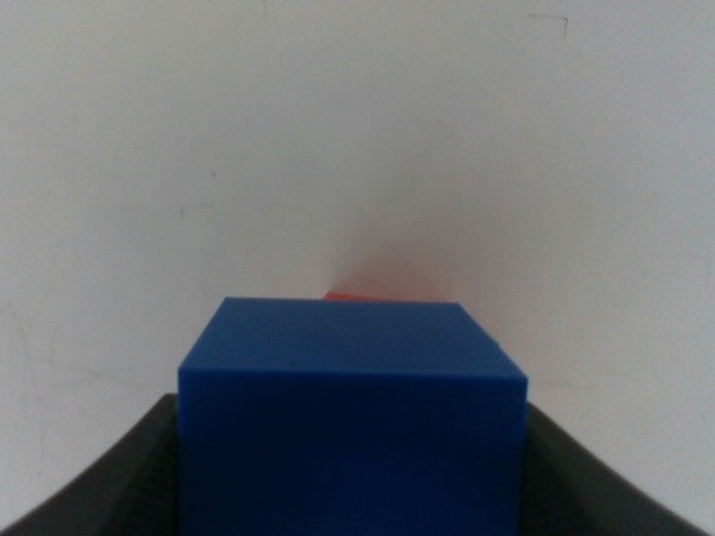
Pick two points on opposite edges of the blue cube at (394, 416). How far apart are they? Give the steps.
Physical size: about 5.4 cm
Endpoints: (179, 416), (525, 416)
Size in the image = 525 - 179 = 346 px
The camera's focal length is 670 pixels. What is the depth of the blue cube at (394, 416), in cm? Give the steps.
Depth = focal length * physical size / size in the image = 670 * 5.4 / 346 = 10.5 cm
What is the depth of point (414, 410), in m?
0.112
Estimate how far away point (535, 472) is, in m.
0.096
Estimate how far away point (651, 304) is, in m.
0.245
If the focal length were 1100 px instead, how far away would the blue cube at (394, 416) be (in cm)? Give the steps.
Depth = focal length * physical size / size in the image = 1100 * 5.4 / 346 = 17.2 cm
